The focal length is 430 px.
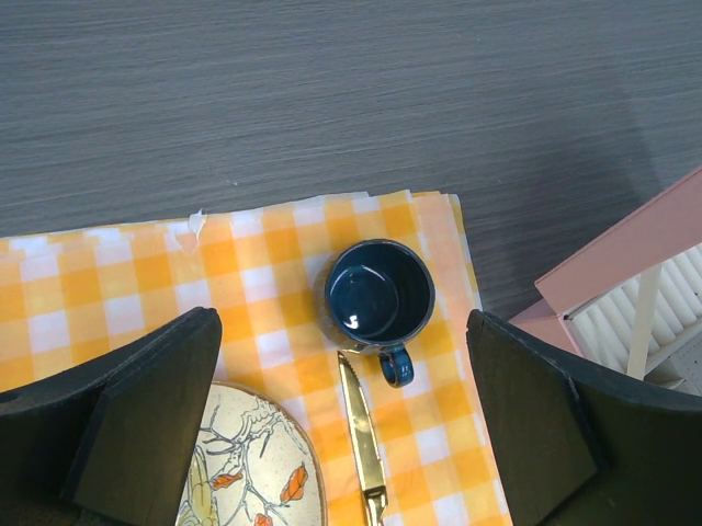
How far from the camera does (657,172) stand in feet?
1.45

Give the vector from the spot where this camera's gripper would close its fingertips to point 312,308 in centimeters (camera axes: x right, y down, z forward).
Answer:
(-2.8, 1.6, 19.0)

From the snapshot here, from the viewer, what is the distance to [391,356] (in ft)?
0.97

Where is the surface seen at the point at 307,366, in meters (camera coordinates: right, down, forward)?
(-0.034, 0.077, 0.329)

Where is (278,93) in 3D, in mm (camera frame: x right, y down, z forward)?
(-65, -151, 377)

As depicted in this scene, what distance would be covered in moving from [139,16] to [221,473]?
37.8 cm

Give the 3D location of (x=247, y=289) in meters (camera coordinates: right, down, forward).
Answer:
(-0.081, 0.019, 0.332)

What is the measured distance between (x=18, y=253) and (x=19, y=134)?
9.6 centimetres

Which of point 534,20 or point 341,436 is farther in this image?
point 534,20

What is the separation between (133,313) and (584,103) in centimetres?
46.8

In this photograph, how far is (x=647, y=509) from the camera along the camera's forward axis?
0.213 feet

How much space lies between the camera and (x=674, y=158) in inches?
17.73

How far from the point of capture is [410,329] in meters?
0.30

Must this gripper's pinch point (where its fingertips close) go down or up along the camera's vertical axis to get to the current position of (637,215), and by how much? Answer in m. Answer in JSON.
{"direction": "up", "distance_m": 0.043}

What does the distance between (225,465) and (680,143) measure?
54.1cm

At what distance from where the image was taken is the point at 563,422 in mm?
84

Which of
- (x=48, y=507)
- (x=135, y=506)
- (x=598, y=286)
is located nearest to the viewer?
(x=48, y=507)

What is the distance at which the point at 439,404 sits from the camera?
341 millimetres

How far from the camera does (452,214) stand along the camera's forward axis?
37.9cm

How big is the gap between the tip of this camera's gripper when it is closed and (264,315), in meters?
0.19

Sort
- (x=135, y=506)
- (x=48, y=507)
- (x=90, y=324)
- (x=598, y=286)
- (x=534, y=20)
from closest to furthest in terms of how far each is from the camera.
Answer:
(x=48, y=507) < (x=135, y=506) < (x=598, y=286) < (x=90, y=324) < (x=534, y=20)

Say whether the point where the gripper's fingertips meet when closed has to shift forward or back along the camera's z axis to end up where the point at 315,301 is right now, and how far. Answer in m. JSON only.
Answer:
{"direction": "forward", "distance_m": 0.191}

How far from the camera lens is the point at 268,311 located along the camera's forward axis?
0.33m

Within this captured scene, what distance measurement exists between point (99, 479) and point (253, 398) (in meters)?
0.23

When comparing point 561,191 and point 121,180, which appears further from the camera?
point 561,191

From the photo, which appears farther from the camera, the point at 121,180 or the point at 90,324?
the point at 121,180

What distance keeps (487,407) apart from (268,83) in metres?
0.34
